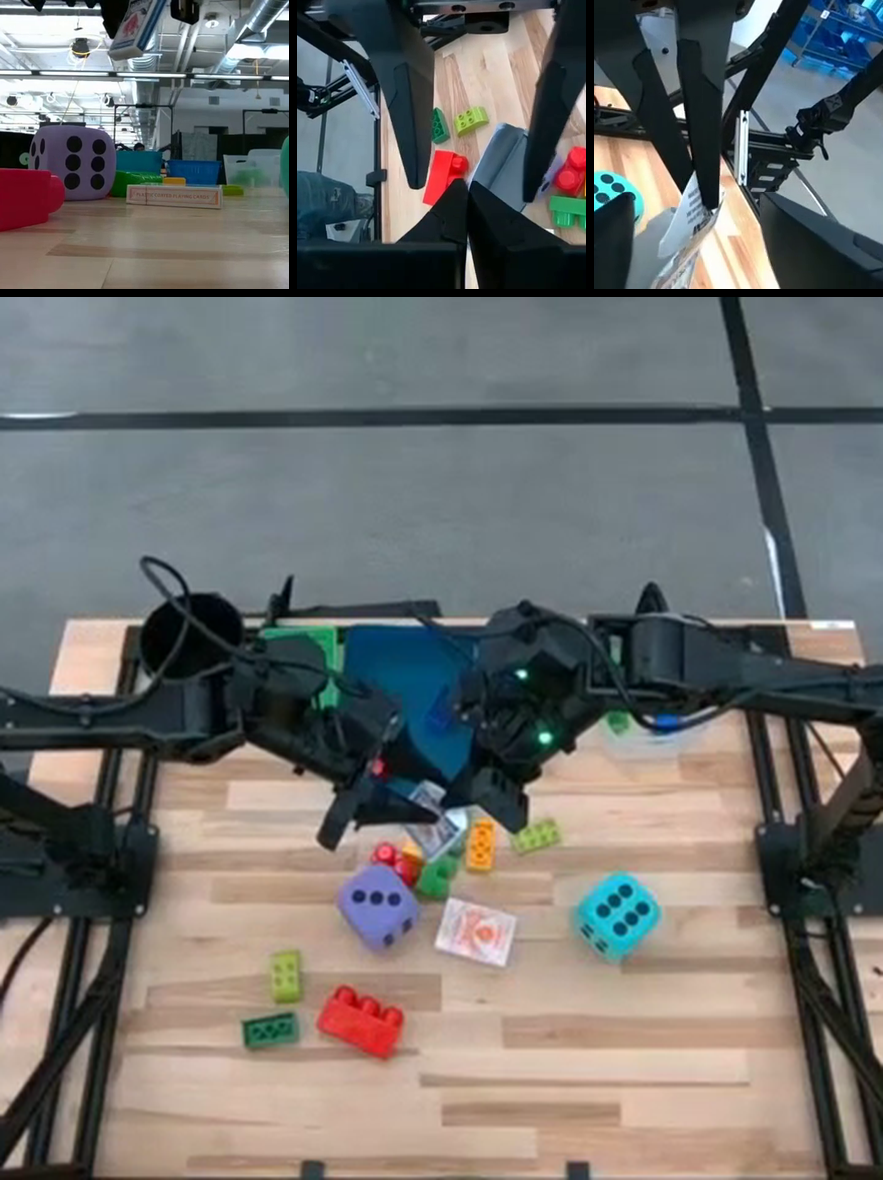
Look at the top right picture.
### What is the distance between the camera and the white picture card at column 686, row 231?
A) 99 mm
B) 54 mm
A) 99 mm

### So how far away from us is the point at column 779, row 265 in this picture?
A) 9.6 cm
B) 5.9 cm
A) 9.6 cm

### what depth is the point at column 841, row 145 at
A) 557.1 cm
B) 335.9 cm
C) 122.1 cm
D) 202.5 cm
B) 335.9 cm

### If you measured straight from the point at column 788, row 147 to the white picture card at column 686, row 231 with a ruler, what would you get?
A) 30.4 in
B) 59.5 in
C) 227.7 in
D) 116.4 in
A) 30.4 in

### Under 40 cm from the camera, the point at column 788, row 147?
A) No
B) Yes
A) No

